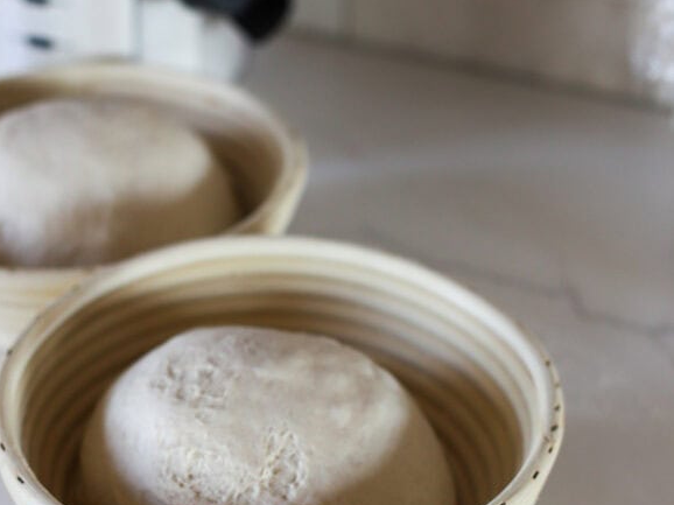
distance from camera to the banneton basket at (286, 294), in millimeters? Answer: 886
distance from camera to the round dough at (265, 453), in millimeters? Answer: 781
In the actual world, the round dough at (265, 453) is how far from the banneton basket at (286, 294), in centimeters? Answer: 12.4
